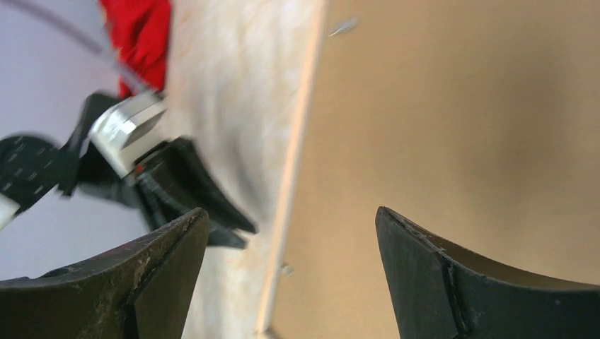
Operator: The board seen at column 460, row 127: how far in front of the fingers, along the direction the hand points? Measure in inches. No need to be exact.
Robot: 3 inches.
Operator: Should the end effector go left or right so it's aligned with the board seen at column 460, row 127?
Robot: Right.
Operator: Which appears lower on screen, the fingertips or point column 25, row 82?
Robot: The fingertips.
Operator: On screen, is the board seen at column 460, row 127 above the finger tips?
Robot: Yes.
